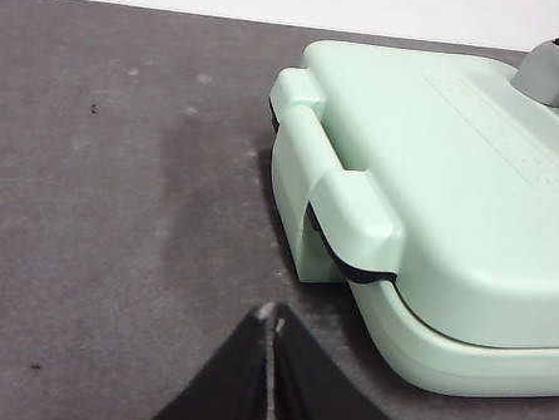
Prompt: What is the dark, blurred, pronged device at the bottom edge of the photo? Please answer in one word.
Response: Gripper

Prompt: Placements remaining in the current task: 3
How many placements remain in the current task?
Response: 3 placements

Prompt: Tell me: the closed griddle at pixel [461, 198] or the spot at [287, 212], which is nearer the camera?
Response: closed griddle at pixel [461, 198]

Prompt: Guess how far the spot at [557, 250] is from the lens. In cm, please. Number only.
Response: 22.8

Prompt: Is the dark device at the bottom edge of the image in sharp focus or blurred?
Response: It is blurred.

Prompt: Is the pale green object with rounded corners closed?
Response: Yes, it is closed.

